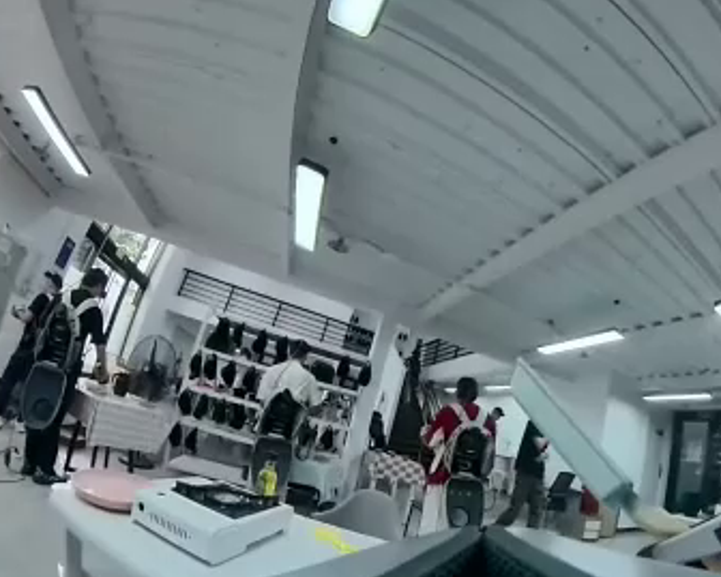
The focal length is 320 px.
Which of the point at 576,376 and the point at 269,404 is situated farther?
the point at 576,376

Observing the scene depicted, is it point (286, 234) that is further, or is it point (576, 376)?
point (576, 376)

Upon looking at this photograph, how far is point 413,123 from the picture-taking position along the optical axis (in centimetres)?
211.8

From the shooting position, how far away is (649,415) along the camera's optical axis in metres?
3.77

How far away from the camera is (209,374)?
3642 mm

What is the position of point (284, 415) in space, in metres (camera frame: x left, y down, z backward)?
(0.687, 1.025, -2.718)

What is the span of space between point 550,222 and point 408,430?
5.44m

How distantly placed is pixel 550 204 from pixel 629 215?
23.53 inches

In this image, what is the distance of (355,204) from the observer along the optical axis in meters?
3.14

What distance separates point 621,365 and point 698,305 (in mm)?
2373

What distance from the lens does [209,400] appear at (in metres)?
3.54

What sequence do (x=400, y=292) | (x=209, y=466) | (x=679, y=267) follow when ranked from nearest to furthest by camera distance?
(x=679, y=267) < (x=209, y=466) < (x=400, y=292)

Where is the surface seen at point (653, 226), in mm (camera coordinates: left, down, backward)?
(-2028, -613, -1775)

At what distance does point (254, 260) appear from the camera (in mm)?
4673

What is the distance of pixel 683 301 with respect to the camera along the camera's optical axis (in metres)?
2.16

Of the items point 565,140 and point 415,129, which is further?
point 415,129

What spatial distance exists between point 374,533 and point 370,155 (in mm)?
2499

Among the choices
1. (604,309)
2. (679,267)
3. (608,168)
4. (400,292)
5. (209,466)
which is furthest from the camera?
(400,292)

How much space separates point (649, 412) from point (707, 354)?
1886mm

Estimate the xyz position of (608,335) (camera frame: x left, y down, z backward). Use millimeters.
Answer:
(-2410, 354, -2562)

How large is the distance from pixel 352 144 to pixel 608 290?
8.777 feet

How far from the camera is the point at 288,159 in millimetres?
2475

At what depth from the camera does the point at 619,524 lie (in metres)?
3.23
